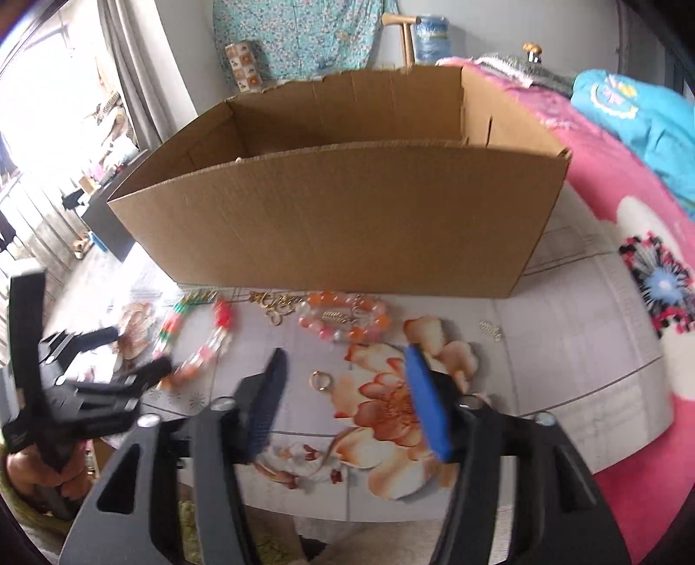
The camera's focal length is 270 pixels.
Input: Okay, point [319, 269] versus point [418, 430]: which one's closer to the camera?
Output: point [418, 430]
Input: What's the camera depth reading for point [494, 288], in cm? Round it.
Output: 16
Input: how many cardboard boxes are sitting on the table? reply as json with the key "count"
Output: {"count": 1}
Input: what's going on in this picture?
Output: a gripper is held over a table with a flower-patterned cover, where some bead bracelets, a ring and other small jewelry sit near a big brown box.
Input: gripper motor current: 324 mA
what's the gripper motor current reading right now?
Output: the gripper motor current is 324 mA.
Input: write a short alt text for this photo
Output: beaded jewelry lies on a floral tablecloth in front of an open cardboard box, with gripper fingers in the foreground.
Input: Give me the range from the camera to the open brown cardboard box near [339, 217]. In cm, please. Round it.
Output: 13
